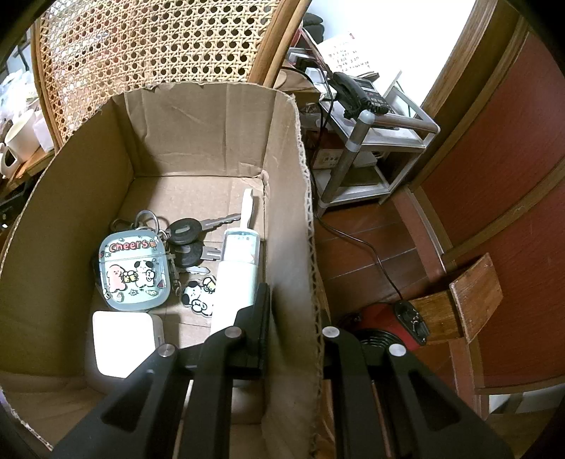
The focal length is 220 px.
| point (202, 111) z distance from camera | 15.2 centimetres |
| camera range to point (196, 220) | 18.3 centimetres |
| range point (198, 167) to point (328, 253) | 57.4 centimetres |
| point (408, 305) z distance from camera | 46.3 centimetres |
